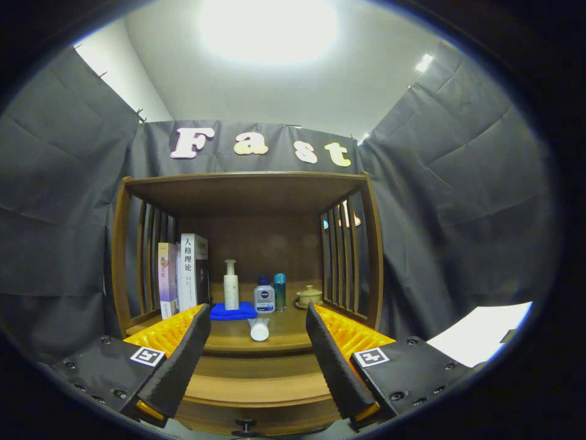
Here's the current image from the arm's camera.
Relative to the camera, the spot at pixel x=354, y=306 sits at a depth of 45.0cm.
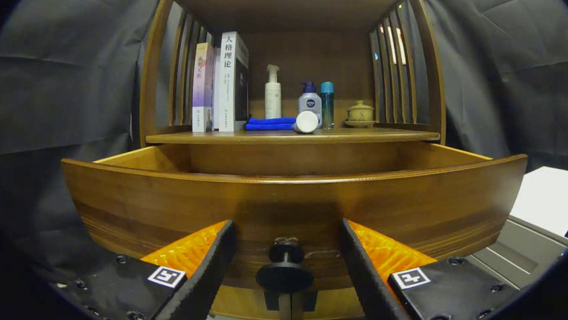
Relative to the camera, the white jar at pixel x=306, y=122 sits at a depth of 35.2cm.
